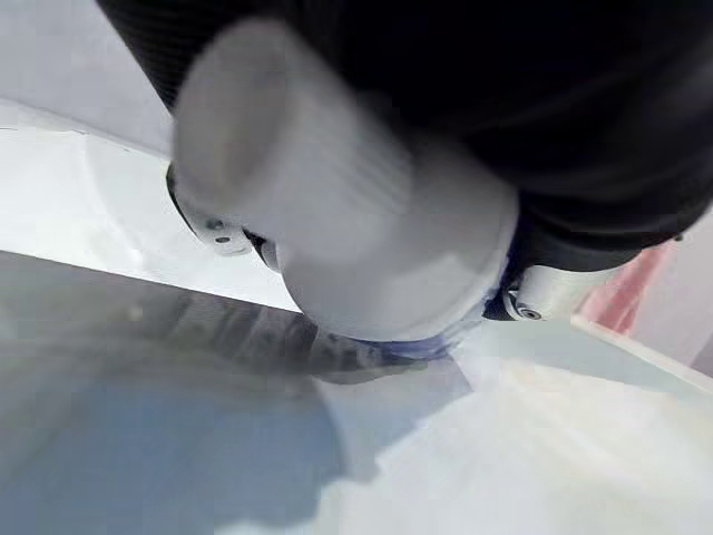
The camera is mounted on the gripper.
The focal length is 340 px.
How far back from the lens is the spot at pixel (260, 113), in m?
0.064 m
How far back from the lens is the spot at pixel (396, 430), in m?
0.159 m
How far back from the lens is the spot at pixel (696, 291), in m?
0.750 m
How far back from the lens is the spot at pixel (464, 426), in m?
0.173 m
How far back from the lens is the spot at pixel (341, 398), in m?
0.167 m
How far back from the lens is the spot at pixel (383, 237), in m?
0.079 m
